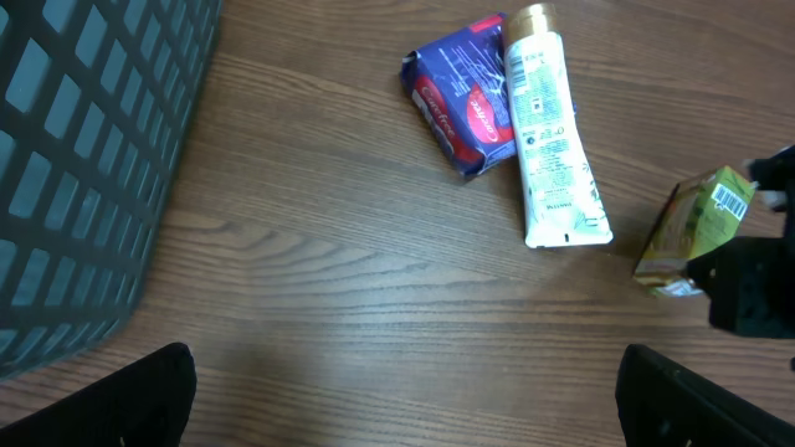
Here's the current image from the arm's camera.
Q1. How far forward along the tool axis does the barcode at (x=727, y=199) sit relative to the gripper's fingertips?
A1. 25.5 cm

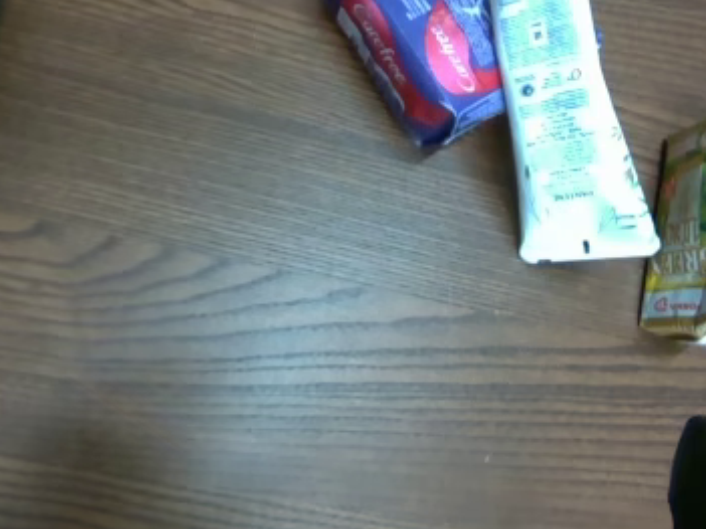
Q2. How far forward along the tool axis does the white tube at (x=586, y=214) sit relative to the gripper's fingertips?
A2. 25.7 cm

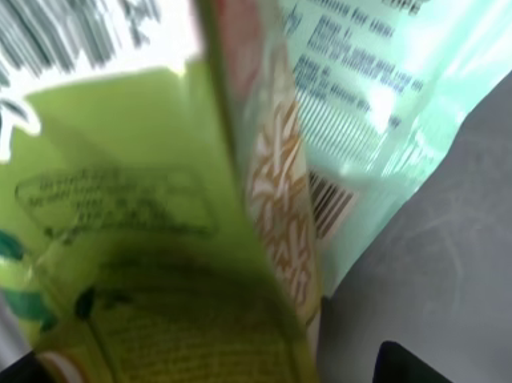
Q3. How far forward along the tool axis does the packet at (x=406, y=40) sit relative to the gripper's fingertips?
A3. 2.0 cm

